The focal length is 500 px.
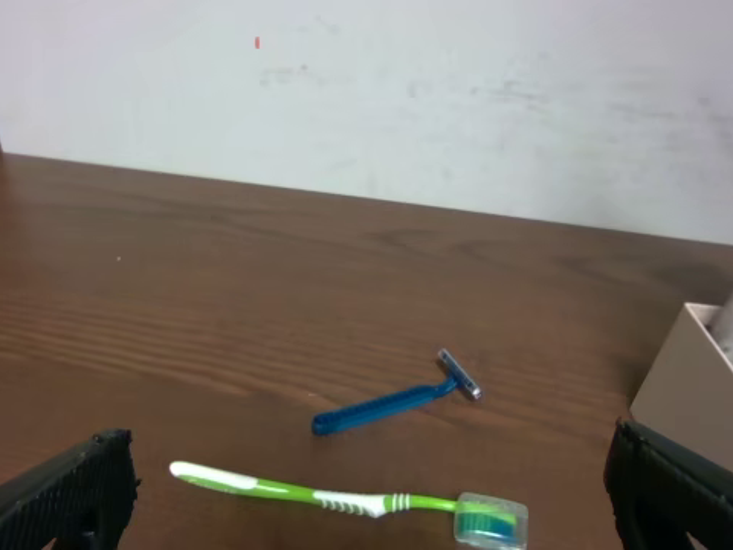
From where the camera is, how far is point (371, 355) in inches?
14.58

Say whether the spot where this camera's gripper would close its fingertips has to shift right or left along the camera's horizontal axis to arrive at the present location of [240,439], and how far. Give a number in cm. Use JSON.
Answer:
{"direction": "left", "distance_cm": 7.3}

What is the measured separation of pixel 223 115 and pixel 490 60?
31.1cm

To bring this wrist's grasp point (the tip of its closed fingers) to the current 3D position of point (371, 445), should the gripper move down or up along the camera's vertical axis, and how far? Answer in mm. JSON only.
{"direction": "down", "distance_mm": 69}

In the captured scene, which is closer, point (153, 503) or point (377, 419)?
point (153, 503)

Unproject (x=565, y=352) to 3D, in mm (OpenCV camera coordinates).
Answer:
(158, 61, 395)

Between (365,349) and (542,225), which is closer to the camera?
(365,349)

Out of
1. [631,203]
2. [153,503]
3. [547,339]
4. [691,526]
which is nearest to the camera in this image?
[691,526]

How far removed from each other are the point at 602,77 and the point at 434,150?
18.9 cm

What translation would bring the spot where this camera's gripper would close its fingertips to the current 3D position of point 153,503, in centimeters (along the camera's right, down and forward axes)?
(-10.8, 8.5, 15.9)

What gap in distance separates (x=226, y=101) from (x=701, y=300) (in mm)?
550

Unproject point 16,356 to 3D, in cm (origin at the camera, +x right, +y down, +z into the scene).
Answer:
(-24.2, 5.6, 33.5)

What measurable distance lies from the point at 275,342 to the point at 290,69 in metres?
0.335

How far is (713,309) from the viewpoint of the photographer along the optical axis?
0.288 m

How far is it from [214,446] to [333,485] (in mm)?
74

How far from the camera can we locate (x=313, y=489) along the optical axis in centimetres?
27.0

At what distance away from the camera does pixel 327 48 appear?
0.538 m

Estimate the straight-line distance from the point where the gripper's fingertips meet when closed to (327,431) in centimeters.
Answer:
21.6

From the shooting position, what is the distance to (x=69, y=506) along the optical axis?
0.077m

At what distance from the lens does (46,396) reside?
30.8 centimetres

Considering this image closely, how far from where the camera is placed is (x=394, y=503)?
0.857 feet

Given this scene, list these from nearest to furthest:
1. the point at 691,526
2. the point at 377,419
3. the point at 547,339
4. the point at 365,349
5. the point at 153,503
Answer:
the point at 691,526
the point at 153,503
the point at 377,419
the point at 365,349
the point at 547,339

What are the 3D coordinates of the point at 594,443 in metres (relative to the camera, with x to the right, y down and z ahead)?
(0.145, 0.108, 0.316)

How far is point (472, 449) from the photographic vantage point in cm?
30.3

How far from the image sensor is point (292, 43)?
21.26 inches

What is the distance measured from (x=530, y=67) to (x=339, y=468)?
1.473 ft

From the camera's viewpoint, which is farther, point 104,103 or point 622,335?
point 104,103
